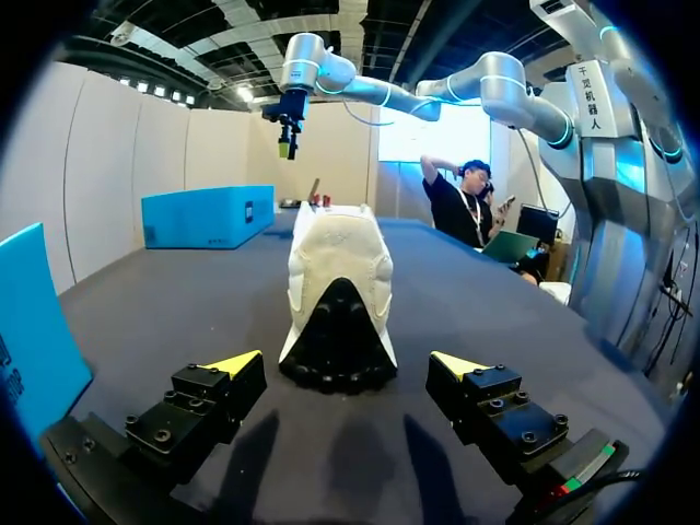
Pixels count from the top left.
Question: Next, the distance between the point at (450, 123) and the point at (241, 389). Measure in centimetres. Use a full sentence.
Answer: Between the point at (450, 123) and the point at (241, 389), the distance is 215.5 centimetres.

Question: Range to the point at (189, 324) in centimetres? Use a full sentence.
Answer: The photo places the point at (189, 324) at a depth of 20.4 centimetres.

Question: Based on this photo, what's the distance between the point at (283, 400) and the point at (189, 324) in centimetres? Use a full sentence.
Answer: The straight-line distance between the point at (283, 400) and the point at (189, 324) is 14.7 centimetres.

Question: How far away does the point at (259, 91) sit from the point where this was shot in centimetres? Use a full sentence.
Answer: As far as I can tell, the point at (259, 91) is 424.0 centimetres from the camera.

Question: Tell me how far into the scene the point at (286, 378) sits, measured from the camera. Measure in centimetres. Use a full sentence.
Answer: The distance from the camera to the point at (286, 378) is 15.9 centimetres.

Question: what depth is the point at (450, 123) at
Measure in centimetres. Use a full sentence.
Answer: The estimated depth of the point at (450, 123) from the camera is 154.9 centimetres.

